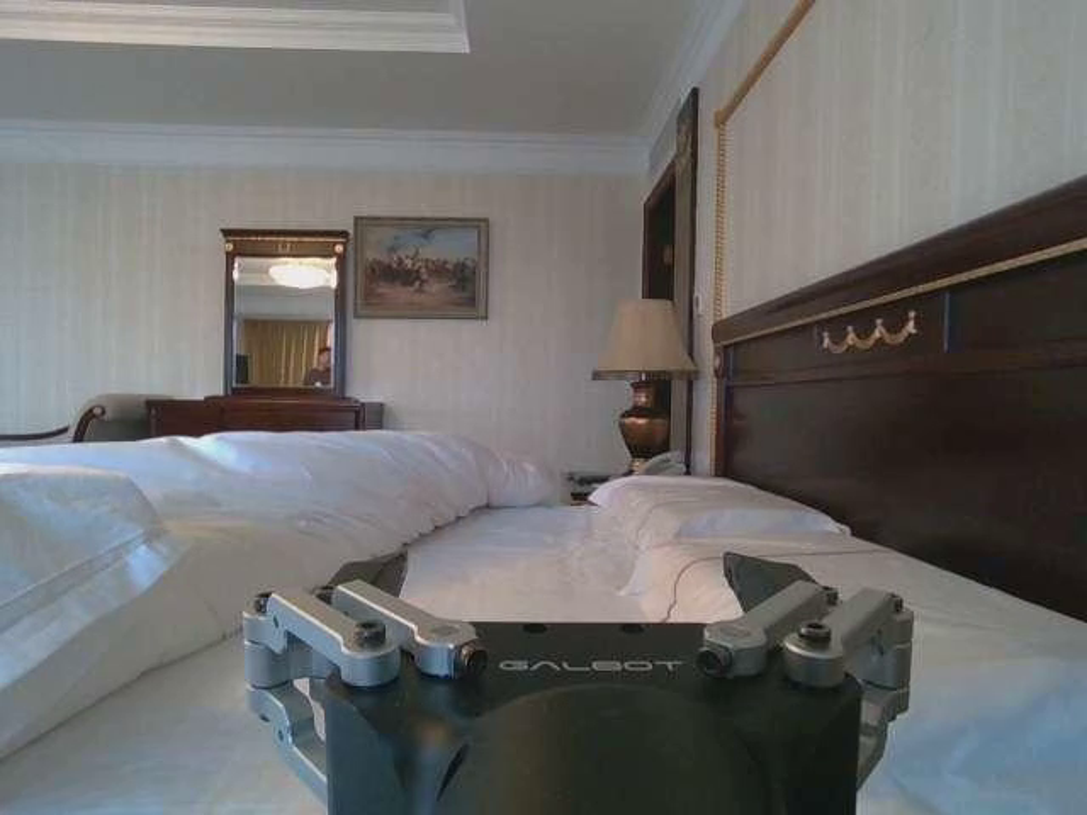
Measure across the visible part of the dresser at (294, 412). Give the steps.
Physical size ≈ 118.3 cm
Edges: (149, 418), (383, 409)
Size in pixels = √((383 − 149)² + (418 − 409)²) = 234 px
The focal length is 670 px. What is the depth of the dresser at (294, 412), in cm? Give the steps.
Distance from the camera = focal length × physical size ÷ size in pixels = 670 × 118.3 ÷ 234 = 338.7 cm
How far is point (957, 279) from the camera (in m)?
0.995
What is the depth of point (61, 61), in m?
3.027
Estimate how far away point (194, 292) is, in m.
3.819
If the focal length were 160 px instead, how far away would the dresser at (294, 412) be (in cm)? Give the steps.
Distance from the camera = focal length × physical size ÷ size in pixels = 160 × 118.3 ÷ 234 = 80.9 cm
